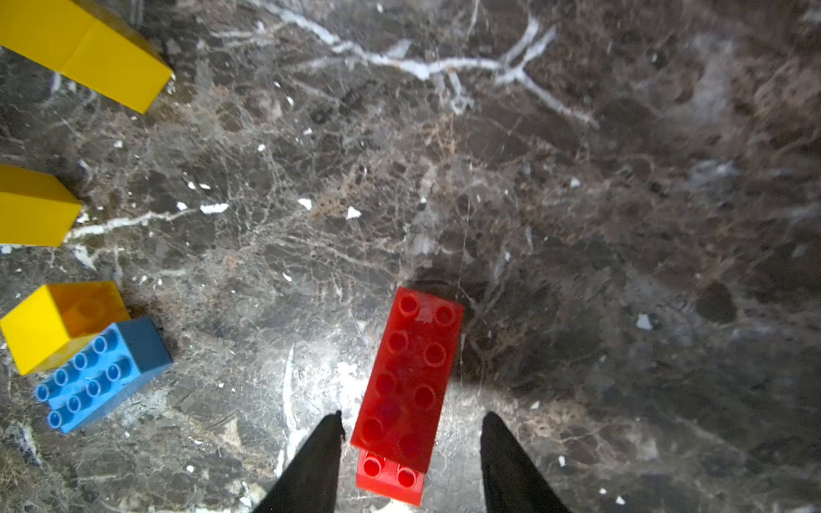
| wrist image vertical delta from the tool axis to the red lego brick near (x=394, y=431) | Down by 0.3 inches. |
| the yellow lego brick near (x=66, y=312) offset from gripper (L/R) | Left by 7.2 inches. |
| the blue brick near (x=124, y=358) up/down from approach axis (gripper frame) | Down by 1.0 inches. |
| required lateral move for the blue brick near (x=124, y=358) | Left. |
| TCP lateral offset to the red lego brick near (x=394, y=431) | Left by 0.2 inches. |
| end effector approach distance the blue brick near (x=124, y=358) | 2.2 inches. |
